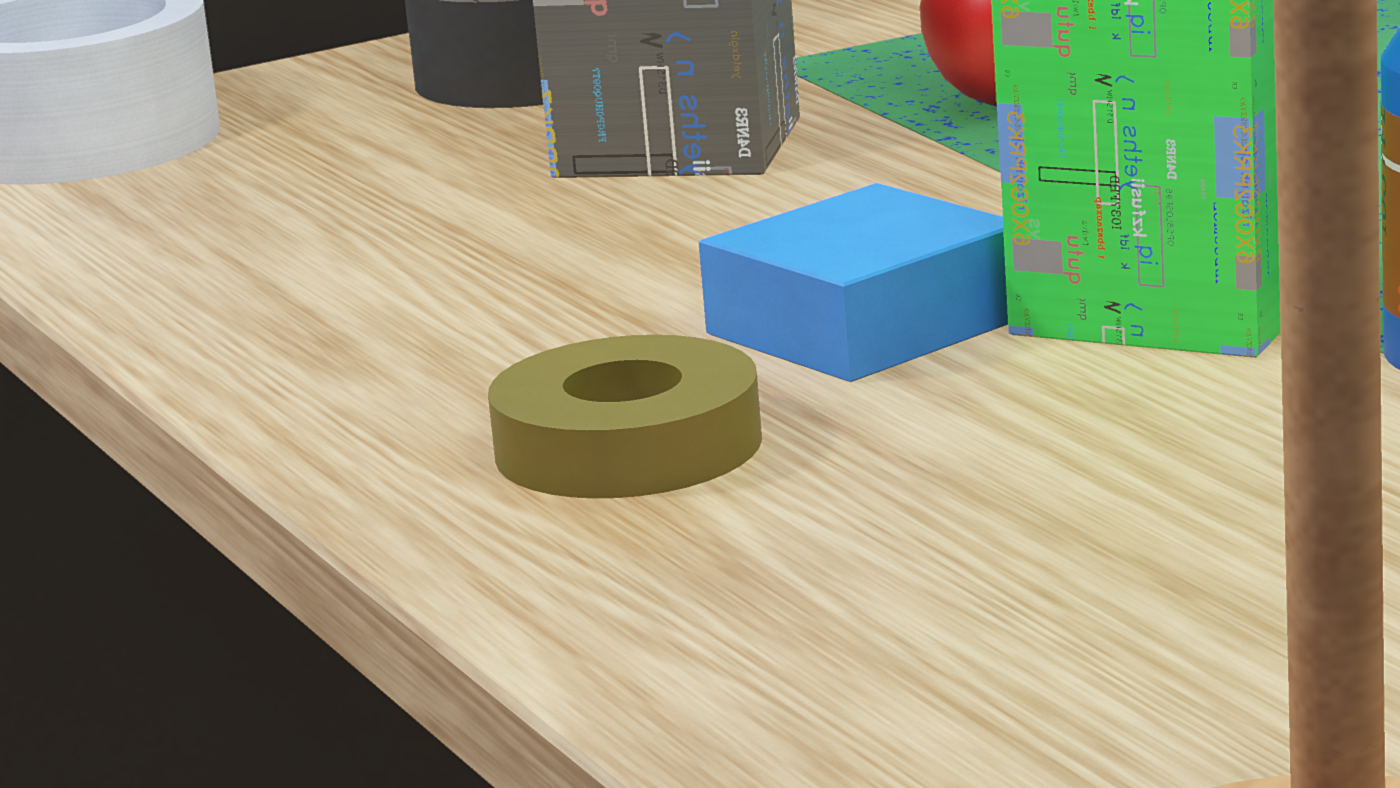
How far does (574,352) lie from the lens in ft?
3.015

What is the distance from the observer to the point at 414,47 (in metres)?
1.253

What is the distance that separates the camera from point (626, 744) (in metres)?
0.734

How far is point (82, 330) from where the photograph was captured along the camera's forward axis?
1031mm

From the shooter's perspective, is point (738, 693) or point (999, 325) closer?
point (738, 693)

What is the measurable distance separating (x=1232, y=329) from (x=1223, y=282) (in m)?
0.014

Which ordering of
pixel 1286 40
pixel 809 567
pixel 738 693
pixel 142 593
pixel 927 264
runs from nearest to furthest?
pixel 1286 40 → pixel 738 693 → pixel 809 567 → pixel 927 264 → pixel 142 593

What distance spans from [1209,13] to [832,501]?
169mm

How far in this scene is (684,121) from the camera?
1126 millimetres

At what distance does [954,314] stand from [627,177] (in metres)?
0.215

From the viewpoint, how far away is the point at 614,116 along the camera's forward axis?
1.130 meters

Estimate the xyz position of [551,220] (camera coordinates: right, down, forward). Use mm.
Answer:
(-49, -57, 1099)

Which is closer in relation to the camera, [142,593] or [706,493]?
[706,493]

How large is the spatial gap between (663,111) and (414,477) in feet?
0.879

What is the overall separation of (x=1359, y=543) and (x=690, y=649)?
0.228 m

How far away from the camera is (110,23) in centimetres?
125.8

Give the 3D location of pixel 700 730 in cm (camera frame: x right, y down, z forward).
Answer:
(0.0, 7.4, 73.7)

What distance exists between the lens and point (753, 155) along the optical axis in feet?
3.691

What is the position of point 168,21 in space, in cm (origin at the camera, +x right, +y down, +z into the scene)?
(-18.9, -13.3, 119.7)

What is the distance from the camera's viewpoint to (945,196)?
3.571 feet

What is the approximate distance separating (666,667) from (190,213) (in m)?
0.424

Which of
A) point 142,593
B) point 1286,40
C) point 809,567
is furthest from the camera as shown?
point 142,593
